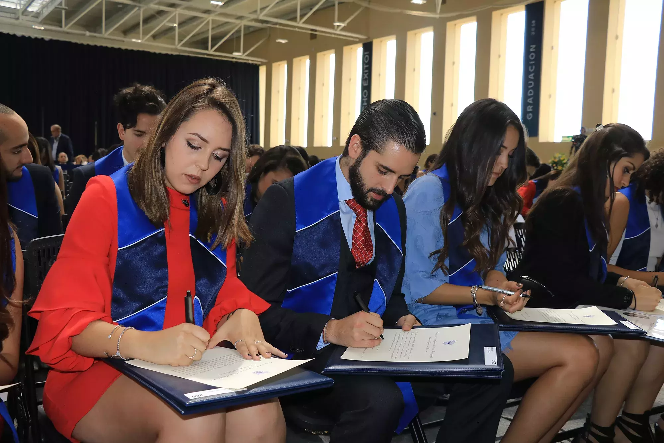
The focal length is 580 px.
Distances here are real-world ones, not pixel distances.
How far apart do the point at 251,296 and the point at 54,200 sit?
5.53 feet

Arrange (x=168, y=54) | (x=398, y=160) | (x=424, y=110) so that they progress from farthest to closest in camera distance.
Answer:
(x=168, y=54) → (x=424, y=110) → (x=398, y=160)

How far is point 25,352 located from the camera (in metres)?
1.29

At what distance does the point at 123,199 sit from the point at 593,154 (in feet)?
6.18

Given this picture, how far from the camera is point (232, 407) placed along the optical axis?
1251 mm

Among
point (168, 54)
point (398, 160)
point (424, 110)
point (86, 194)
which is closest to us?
point (86, 194)

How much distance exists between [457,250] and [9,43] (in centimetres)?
1542

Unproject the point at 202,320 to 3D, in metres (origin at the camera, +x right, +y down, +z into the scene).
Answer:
(-0.33, 0.25, 1.49)

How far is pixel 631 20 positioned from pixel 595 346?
8.84m

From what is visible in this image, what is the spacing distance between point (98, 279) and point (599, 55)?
9722mm

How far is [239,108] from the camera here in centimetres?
150

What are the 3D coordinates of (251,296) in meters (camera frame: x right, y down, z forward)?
(-0.21, 0.20, 1.53)

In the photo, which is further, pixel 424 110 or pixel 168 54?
pixel 168 54

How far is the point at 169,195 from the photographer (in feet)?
4.82

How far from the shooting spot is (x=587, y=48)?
9445 mm

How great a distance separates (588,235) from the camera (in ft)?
7.48

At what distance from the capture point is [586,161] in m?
2.40

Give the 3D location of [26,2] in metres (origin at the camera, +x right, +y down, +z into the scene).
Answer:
(-6.96, -4.98, 13.31)

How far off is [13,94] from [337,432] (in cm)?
1563

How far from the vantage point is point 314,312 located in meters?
1.64

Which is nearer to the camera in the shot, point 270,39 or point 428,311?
point 428,311

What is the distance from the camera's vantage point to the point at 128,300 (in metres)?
1.34
